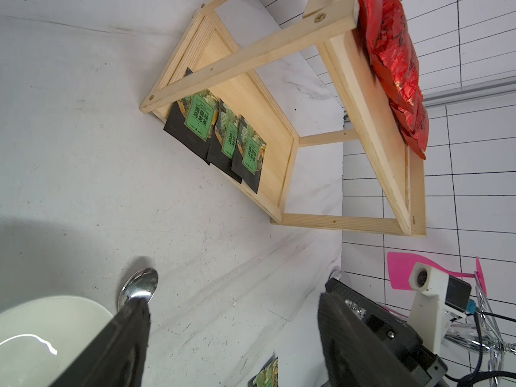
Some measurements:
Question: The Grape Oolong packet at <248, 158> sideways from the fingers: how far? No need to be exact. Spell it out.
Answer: Thirty-four millimetres right

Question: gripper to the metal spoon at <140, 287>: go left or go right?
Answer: Left

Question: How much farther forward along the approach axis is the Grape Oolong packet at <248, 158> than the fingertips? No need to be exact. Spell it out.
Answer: Two hundred ninety-seven millimetres

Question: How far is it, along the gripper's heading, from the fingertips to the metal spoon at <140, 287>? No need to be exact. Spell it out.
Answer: One hundred five millimetres

